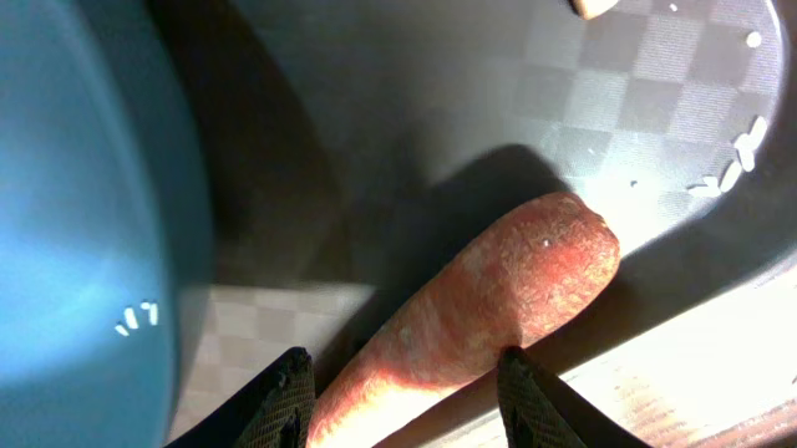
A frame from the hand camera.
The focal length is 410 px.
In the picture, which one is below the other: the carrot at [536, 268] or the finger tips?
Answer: the finger tips
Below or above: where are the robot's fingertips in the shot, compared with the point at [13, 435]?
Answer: above
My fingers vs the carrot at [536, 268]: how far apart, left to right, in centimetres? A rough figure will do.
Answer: 3 to the right
